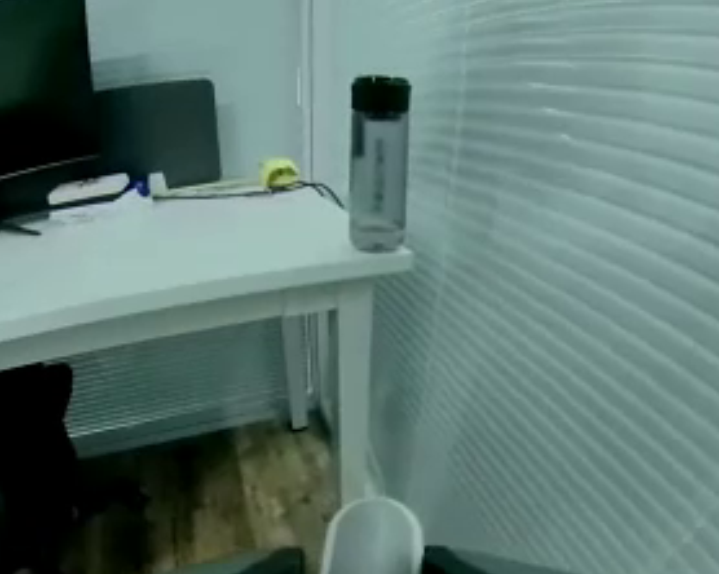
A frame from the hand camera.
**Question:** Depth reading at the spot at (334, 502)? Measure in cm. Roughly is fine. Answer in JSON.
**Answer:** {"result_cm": 101}

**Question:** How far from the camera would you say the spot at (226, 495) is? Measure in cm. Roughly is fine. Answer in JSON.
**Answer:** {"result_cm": 101}

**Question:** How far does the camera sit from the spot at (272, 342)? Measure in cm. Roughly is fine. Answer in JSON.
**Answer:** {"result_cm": 119}

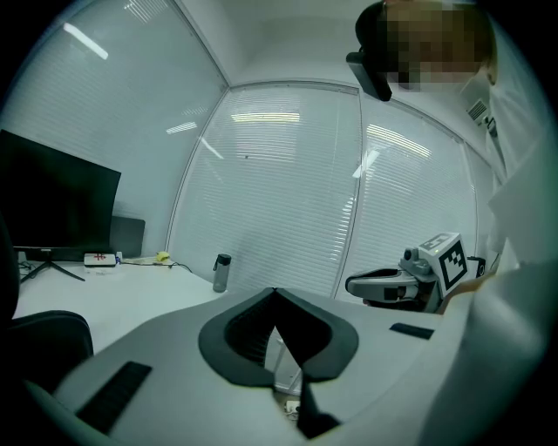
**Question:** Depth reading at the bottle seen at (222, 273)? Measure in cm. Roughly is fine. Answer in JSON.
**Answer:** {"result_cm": 62}

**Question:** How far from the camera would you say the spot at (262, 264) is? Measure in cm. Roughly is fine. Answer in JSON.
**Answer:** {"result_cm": 70}

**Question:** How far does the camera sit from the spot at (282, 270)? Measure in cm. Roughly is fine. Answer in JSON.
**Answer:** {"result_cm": 68}

